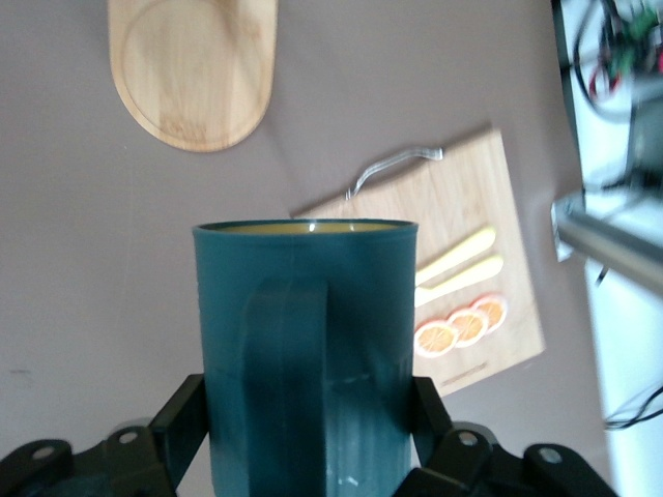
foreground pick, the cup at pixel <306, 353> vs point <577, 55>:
the cup at pixel <306, 353>
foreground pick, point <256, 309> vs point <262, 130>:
point <256, 309>
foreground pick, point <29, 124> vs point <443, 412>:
point <443, 412>
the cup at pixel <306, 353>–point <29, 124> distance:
40cm
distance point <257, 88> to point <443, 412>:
33cm
